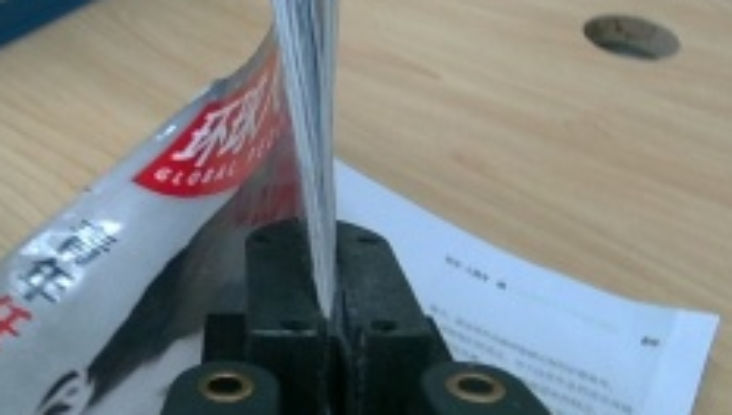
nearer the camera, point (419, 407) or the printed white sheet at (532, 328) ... point (419, 407)
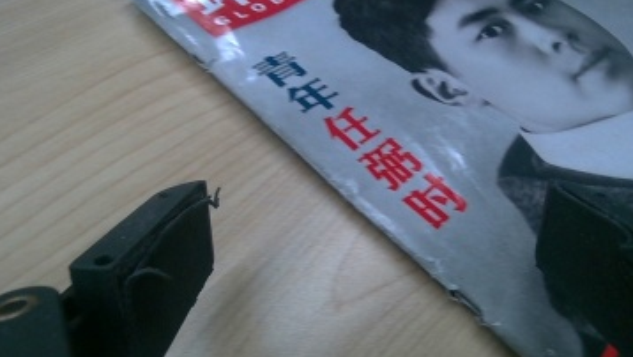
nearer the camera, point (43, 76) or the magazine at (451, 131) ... the magazine at (451, 131)
